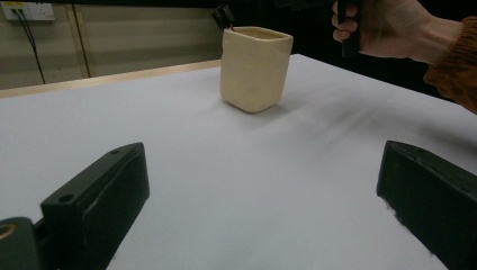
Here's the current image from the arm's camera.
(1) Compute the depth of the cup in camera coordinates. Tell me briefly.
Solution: Approximately 316 mm.
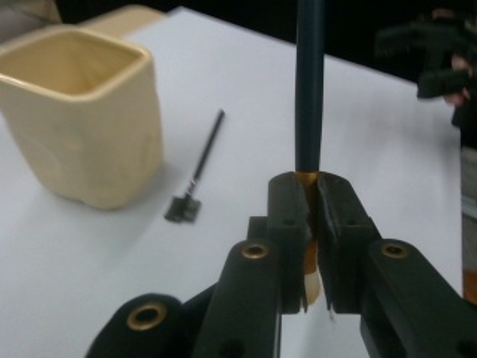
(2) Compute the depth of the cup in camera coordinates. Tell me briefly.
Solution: Approximately 257 mm.
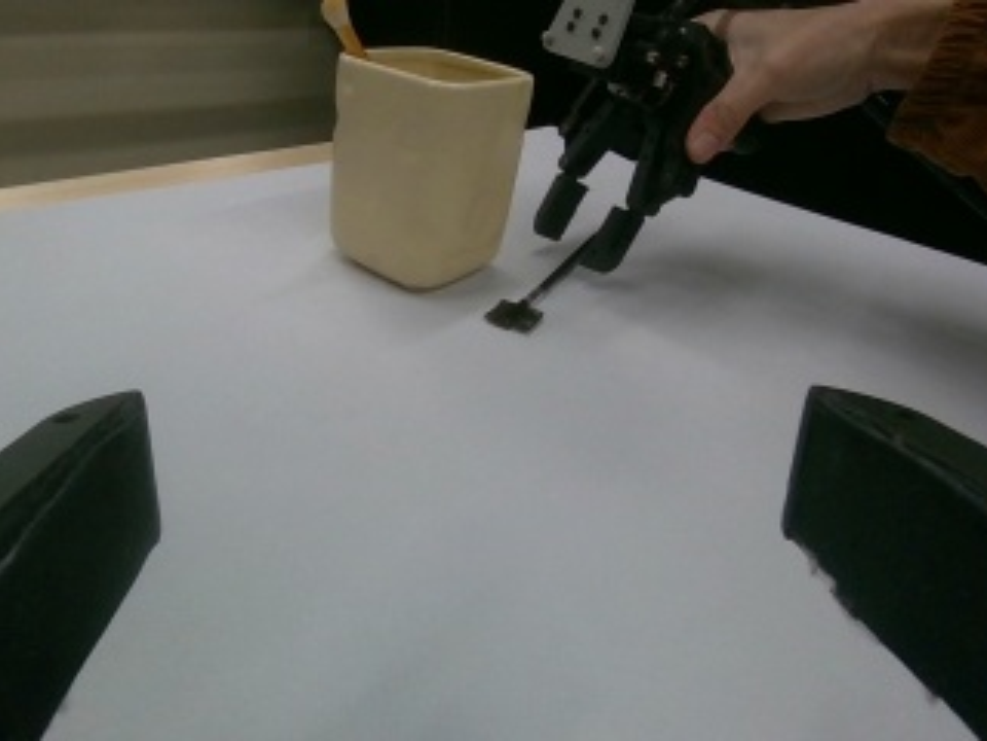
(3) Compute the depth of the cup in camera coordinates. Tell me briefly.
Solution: Approximately 310 mm.
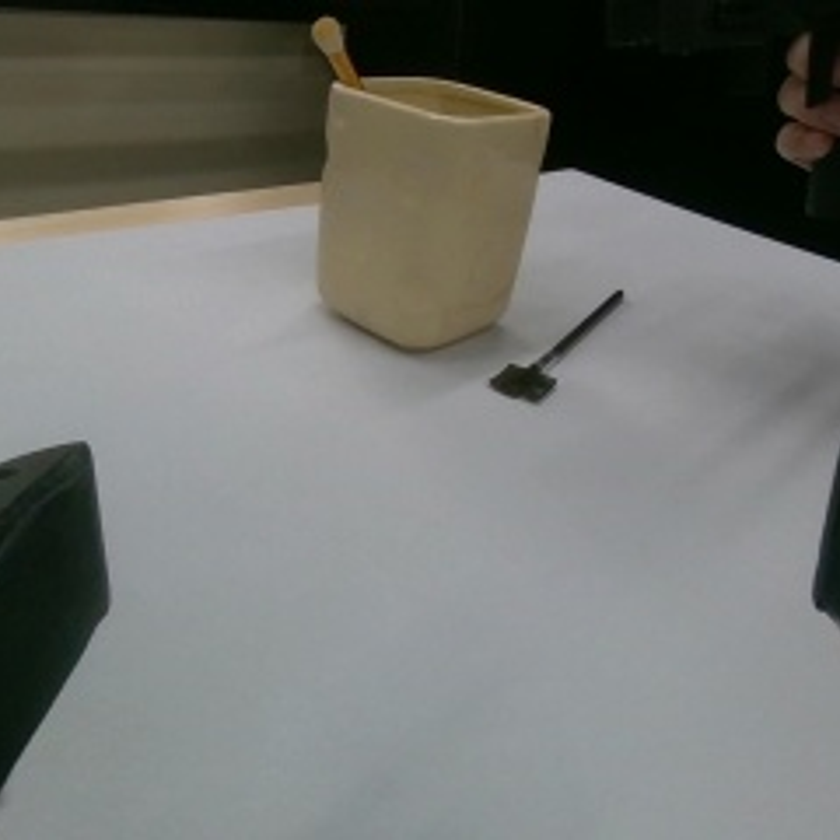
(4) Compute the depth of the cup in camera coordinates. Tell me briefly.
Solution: Approximately 311 mm.
